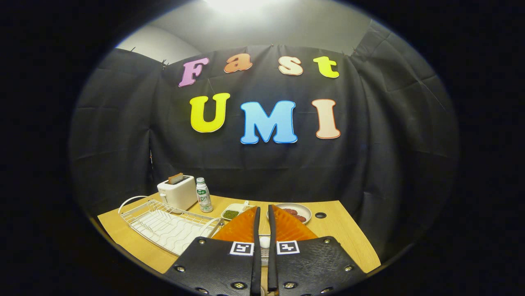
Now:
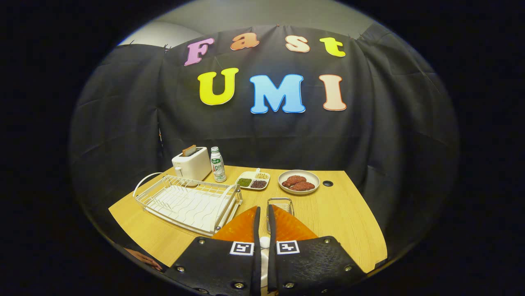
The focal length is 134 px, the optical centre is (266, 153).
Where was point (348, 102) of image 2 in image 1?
[342, 129]
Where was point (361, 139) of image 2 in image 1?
[356, 167]
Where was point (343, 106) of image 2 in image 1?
[336, 133]
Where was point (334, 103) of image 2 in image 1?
[327, 131]
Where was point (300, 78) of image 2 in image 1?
[292, 104]
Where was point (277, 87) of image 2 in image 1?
[268, 115]
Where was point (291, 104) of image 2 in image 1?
[283, 134]
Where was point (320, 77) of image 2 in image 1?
[313, 102]
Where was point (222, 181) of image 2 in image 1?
[208, 211]
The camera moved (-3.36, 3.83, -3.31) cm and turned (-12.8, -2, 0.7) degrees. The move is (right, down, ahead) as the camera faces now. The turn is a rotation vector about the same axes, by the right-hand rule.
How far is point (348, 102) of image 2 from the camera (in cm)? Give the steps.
In image 1: (342, 129)
Lens distortion: too large to triangulate
Estimated depth ≈ 71.2 cm
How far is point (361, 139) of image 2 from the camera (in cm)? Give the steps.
In image 1: (356, 167)
Lens distortion: too large to triangulate
Estimated depth ≈ 76.0 cm
